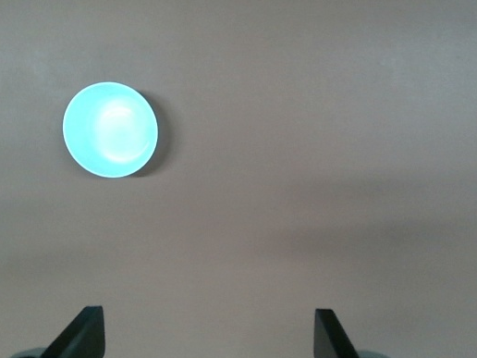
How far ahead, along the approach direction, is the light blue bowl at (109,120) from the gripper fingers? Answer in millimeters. 341mm
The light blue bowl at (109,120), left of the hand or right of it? left
